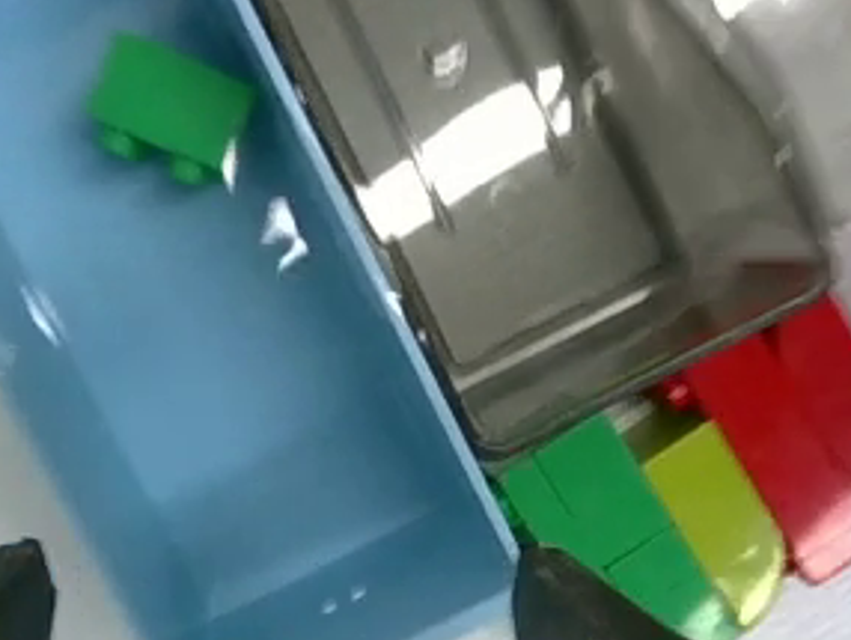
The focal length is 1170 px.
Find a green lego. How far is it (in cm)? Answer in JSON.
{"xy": [162, 102], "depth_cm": 24.1}
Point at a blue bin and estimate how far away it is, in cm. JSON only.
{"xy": [203, 355], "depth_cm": 28.2}
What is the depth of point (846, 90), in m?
0.282
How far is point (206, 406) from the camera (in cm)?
28.3
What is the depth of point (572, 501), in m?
0.262
